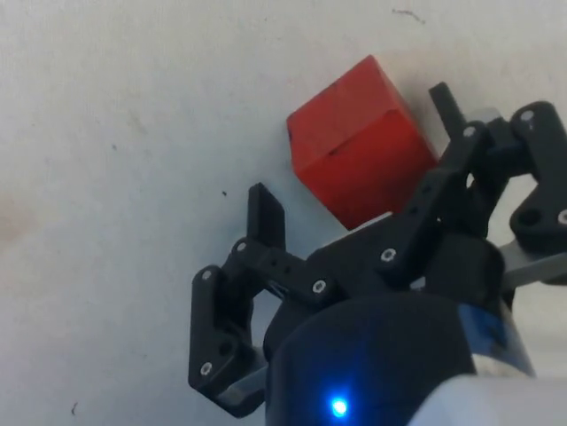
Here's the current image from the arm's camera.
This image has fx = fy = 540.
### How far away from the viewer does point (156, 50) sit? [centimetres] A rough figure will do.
Looks like 23 cm.

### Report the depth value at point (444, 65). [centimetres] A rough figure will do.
Roughly 25 cm.

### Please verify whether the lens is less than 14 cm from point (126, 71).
no

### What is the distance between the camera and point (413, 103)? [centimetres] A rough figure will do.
26 cm from the camera.

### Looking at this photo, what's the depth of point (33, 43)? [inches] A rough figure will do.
About 9 in.

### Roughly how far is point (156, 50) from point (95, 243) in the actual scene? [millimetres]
About 116 mm, straight-line.

